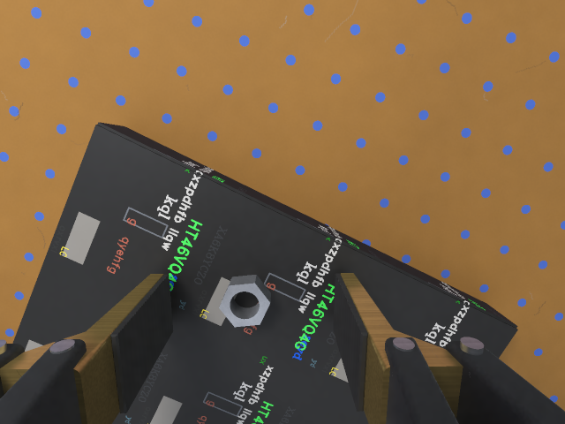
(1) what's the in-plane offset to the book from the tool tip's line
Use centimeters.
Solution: Correction is 1.9 cm left and 1.9 cm up.
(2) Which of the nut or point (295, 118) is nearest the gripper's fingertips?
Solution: It would be the nut.
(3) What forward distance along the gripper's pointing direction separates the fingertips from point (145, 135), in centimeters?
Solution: Approximately 2.6 cm.
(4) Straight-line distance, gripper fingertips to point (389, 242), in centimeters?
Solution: 6.5 cm.
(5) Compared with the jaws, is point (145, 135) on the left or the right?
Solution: Hmm, left.
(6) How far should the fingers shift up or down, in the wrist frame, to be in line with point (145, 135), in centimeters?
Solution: Offset is 6.1 cm up.
